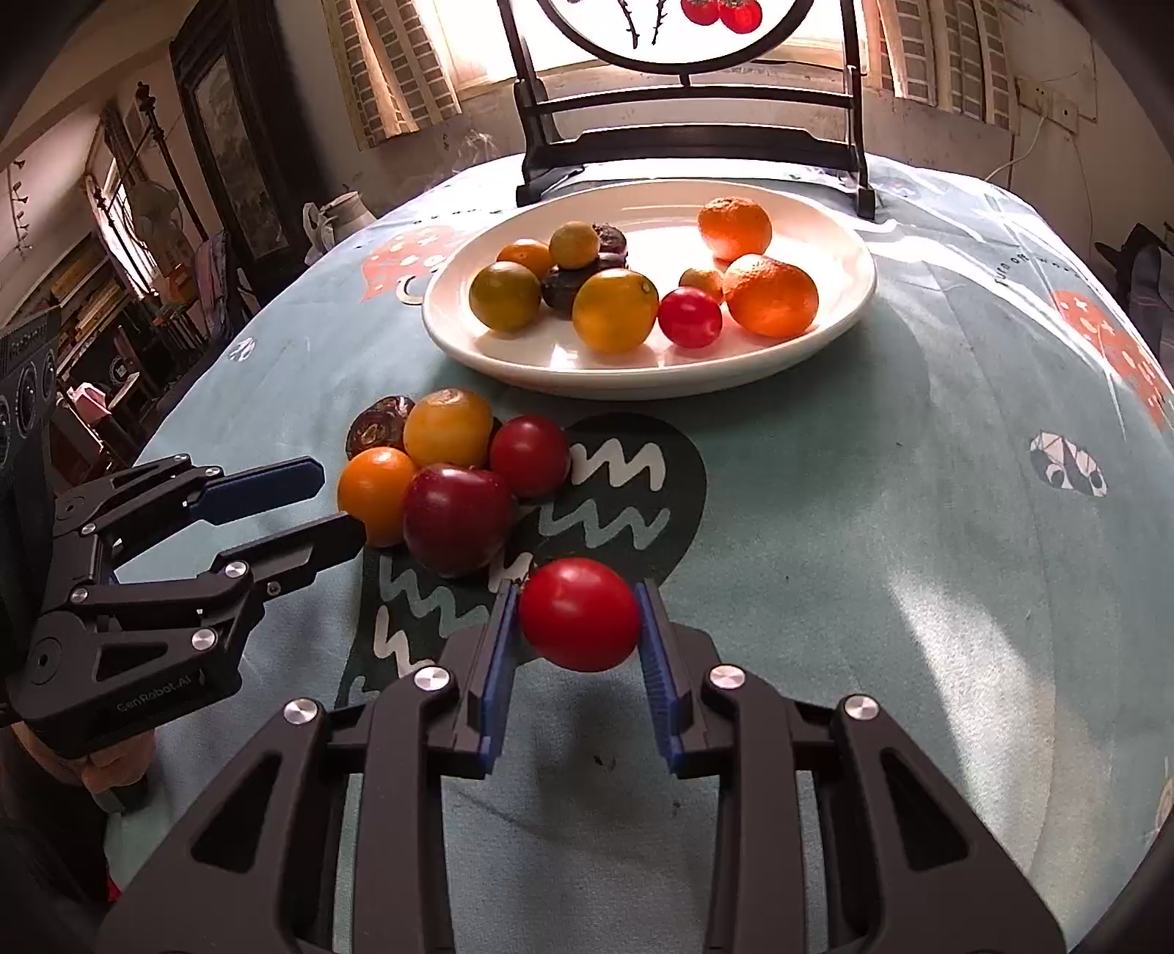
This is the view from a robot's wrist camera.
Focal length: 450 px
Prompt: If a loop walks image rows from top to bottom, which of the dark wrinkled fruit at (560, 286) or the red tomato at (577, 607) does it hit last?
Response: the red tomato

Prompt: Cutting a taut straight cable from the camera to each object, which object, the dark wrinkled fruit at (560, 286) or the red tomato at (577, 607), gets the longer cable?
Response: the dark wrinkled fruit

